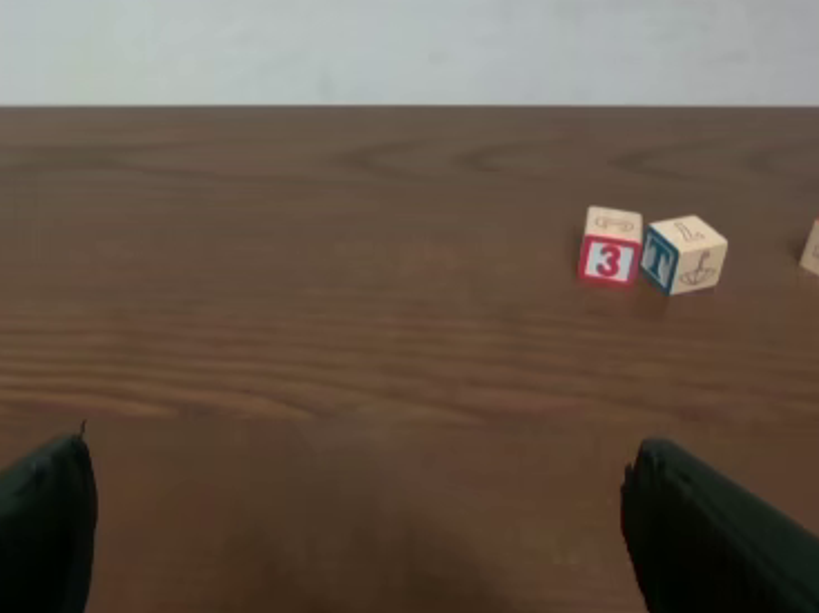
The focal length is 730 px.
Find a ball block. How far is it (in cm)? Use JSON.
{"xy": [612, 226], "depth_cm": 38.9}
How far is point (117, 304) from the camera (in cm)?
39.0
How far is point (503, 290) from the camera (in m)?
0.392
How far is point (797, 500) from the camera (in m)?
0.278
